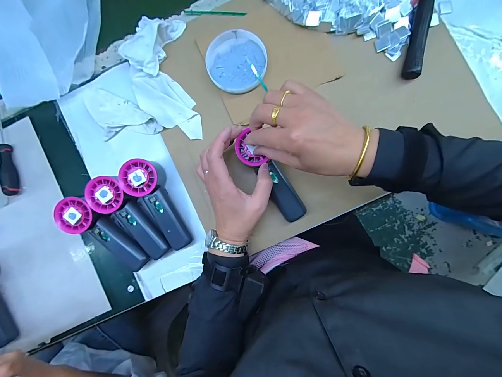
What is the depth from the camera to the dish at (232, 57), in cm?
37.9
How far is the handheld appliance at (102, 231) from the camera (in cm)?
36.6
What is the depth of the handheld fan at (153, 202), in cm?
36.3
